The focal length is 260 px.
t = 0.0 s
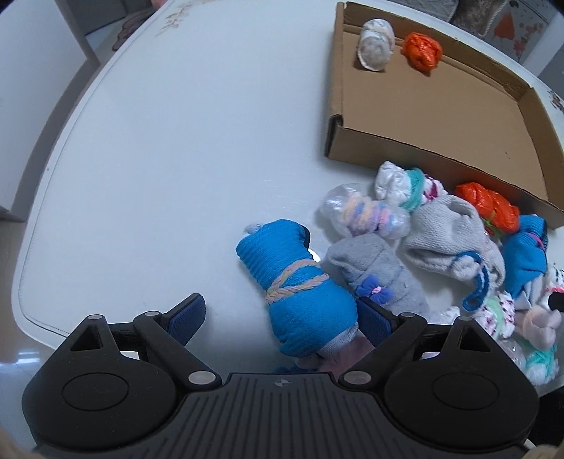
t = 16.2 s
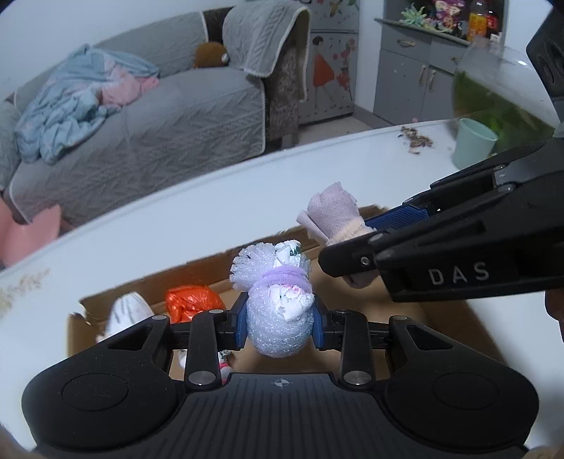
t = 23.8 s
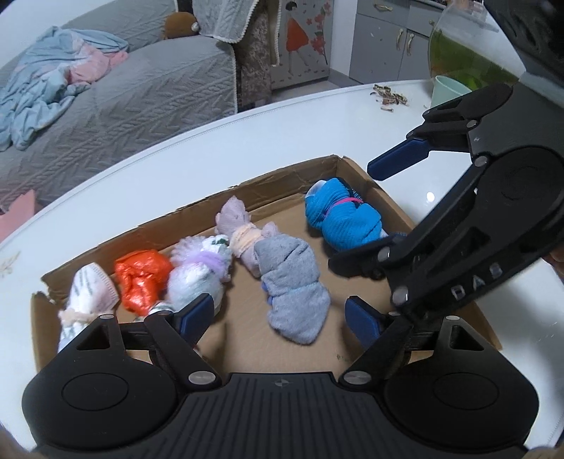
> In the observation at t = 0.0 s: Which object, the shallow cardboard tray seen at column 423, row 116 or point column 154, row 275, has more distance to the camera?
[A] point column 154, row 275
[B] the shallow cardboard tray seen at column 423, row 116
[B] the shallow cardboard tray seen at column 423, row 116
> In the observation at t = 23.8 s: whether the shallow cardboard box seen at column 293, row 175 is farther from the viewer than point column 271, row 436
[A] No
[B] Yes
[B] Yes
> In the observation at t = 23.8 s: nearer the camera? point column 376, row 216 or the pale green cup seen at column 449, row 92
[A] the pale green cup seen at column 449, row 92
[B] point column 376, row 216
[B] point column 376, row 216
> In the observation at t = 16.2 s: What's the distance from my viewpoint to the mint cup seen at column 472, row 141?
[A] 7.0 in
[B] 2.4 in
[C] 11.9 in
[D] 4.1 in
[C] 11.9 in
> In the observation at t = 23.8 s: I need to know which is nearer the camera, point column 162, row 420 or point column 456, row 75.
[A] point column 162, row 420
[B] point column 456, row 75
[A] point column 162, row 420
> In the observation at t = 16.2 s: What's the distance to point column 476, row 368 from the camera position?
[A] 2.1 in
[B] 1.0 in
[A] 2.1 in
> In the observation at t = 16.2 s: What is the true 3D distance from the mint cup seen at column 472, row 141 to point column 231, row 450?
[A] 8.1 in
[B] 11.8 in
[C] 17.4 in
[C] 17.4 in
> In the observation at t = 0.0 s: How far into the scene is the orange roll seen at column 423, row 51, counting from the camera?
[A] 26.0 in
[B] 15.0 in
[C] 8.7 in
[C] 8.7 in
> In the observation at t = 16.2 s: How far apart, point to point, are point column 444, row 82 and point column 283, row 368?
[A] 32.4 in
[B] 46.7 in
[B] 46.7 in
